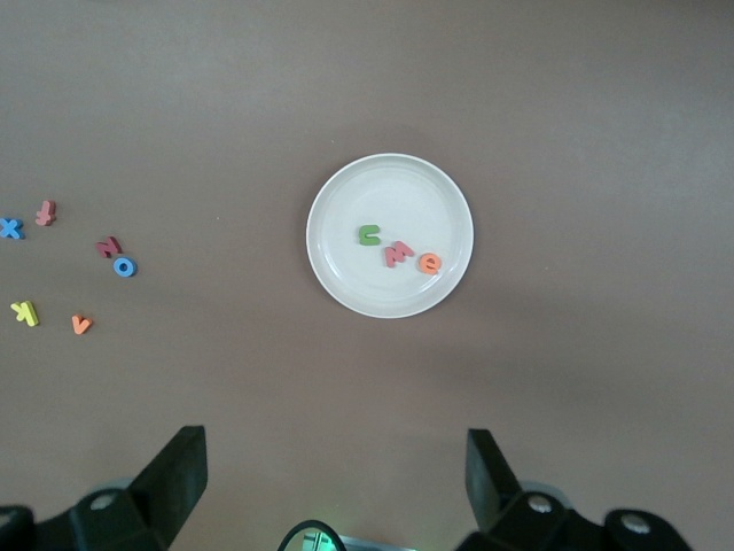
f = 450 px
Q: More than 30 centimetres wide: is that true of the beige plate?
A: no
